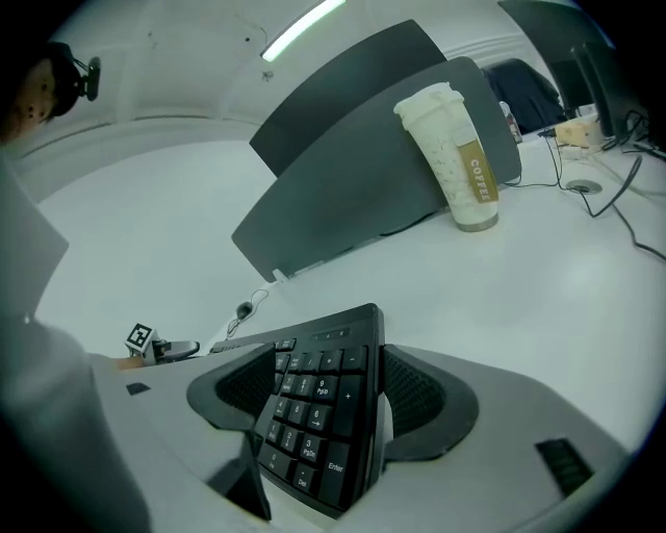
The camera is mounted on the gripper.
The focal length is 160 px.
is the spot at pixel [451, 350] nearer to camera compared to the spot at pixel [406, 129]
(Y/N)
Y
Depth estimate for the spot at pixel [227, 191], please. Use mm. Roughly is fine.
1454 mm
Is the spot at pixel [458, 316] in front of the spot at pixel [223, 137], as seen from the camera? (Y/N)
Y
